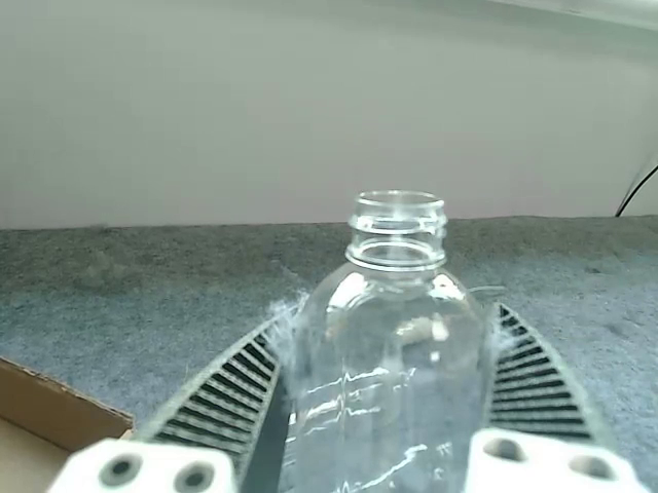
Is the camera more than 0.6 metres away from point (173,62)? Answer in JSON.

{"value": false}

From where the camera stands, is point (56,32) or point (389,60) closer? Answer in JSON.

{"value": "point (56,32)"}

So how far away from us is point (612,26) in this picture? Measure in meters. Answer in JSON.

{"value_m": 0.487}

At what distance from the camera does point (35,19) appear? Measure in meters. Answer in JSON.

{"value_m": 0.343}

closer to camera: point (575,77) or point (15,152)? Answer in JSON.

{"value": "point (15,152)"}

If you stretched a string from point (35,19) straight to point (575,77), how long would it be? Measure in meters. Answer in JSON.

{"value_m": 0.513}

